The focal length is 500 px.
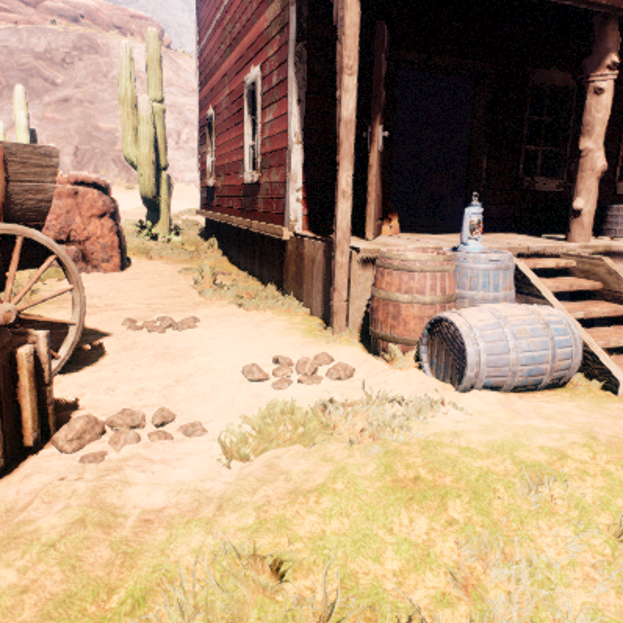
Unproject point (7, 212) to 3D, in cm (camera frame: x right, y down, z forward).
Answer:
(-197, -65, 322)

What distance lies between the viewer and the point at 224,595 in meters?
1.55

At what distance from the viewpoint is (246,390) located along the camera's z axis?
3.45 m

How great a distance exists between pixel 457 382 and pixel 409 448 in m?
1.22

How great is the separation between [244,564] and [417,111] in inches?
620

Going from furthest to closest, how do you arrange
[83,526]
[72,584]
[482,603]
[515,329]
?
[515,329], [83,526], [482,603], [72,584]

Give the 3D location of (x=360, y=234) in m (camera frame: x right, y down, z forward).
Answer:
(0.61, -0.96, 6.17)

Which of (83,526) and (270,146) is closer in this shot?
(83,526)

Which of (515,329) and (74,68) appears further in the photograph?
(74,68)

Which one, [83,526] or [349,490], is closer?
[83,526]

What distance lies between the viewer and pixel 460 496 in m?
2.16

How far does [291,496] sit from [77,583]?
0.85m

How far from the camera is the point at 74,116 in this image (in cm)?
3061

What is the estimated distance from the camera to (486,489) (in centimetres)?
221

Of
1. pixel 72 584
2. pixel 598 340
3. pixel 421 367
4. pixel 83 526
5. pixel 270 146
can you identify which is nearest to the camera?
pixel 72 584

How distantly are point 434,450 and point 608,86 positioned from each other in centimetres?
507

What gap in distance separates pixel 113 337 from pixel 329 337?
197 cm

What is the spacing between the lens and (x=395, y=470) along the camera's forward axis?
231 cm

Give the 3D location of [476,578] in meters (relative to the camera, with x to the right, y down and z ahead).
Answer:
(0.60, 0.96, 1.84)

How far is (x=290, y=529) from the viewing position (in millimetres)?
1935

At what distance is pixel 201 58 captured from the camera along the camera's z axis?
12.4 meters

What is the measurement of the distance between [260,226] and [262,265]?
0.99 m

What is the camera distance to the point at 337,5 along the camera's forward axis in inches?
174
